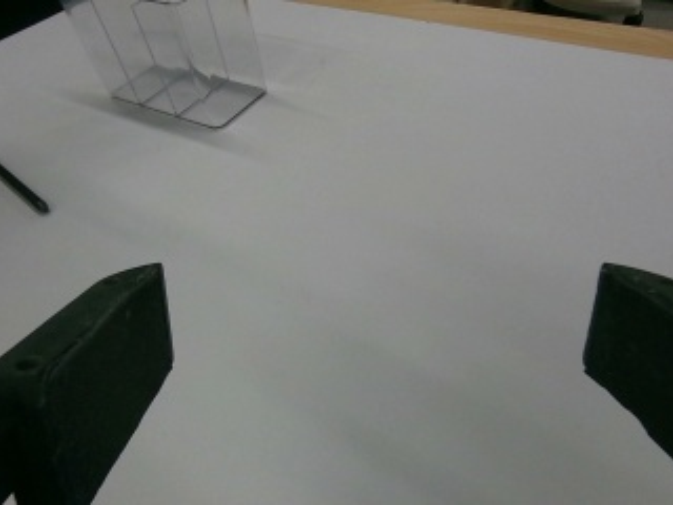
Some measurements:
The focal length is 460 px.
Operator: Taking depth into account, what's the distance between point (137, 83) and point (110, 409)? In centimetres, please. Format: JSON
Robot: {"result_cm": 32.3}
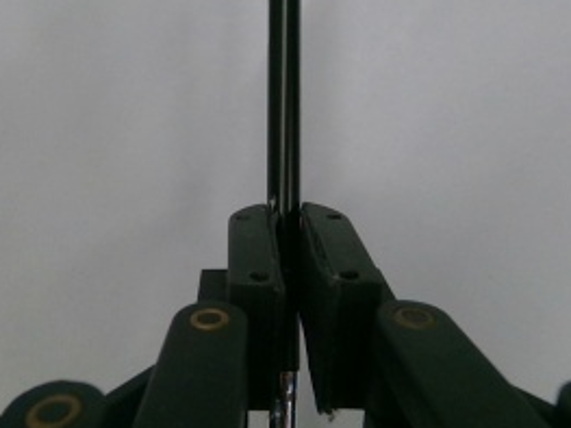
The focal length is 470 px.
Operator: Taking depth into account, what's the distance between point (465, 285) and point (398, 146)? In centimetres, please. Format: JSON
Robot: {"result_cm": 4.3}
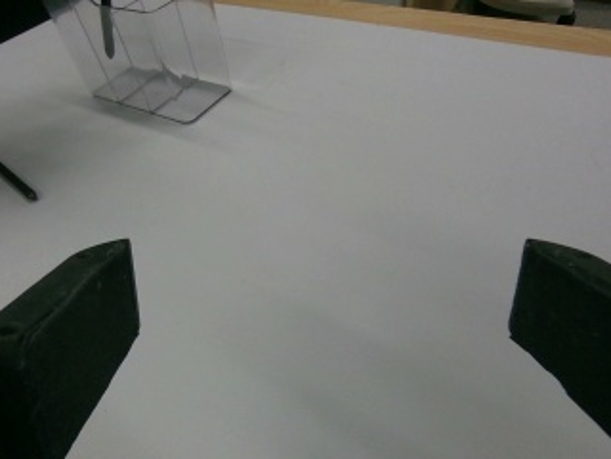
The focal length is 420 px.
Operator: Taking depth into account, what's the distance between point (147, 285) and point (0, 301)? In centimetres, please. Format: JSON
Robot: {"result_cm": 8.6}
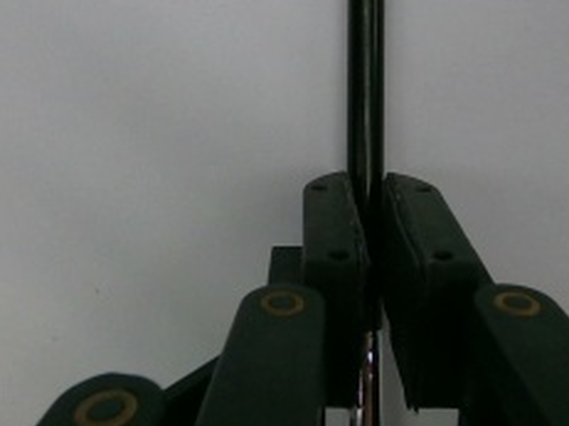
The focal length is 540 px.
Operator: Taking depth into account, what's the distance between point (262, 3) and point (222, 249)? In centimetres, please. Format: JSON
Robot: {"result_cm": 5.3}
